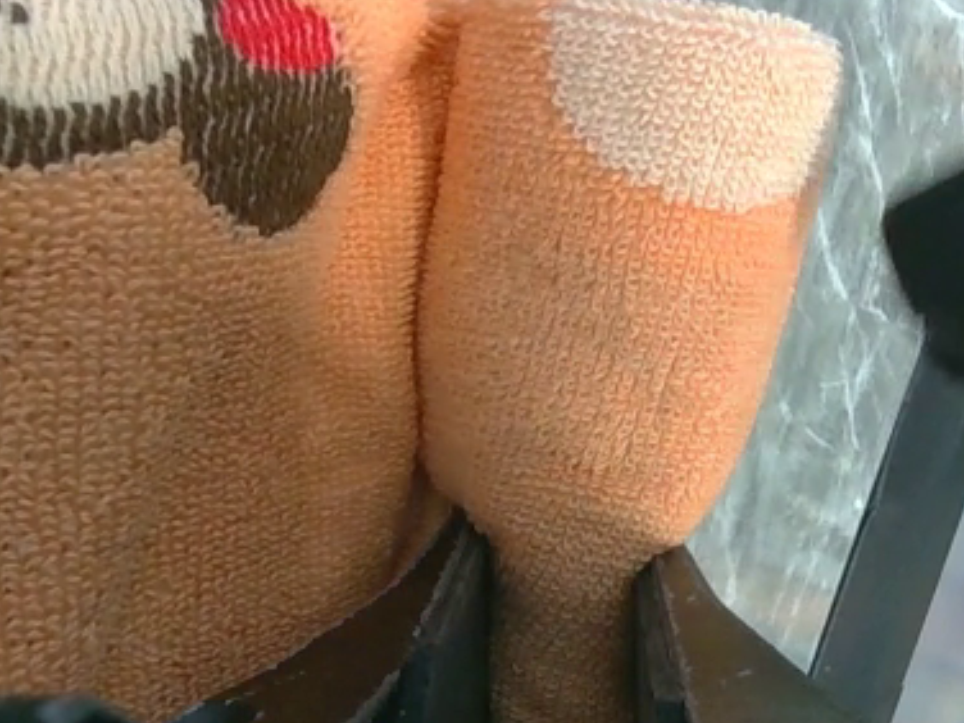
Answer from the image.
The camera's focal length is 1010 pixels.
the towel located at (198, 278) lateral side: Left
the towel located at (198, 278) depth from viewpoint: 9.6 cm
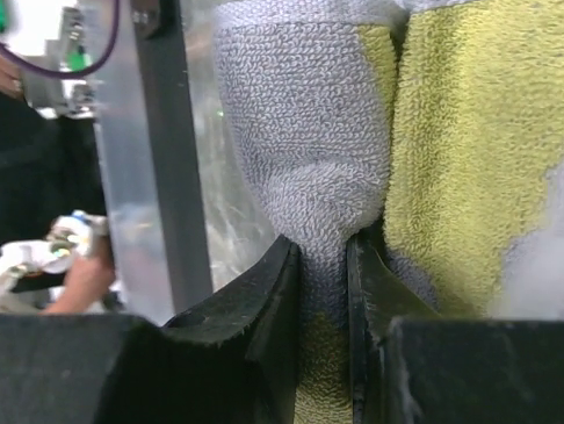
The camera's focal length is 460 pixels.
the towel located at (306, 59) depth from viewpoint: 11.7 cm
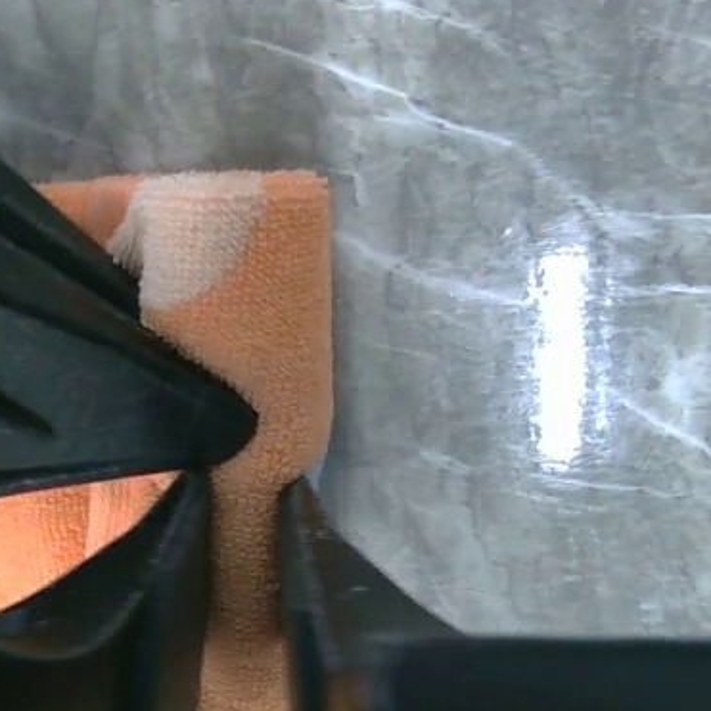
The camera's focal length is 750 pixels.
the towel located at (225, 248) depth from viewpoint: 12.7 cm
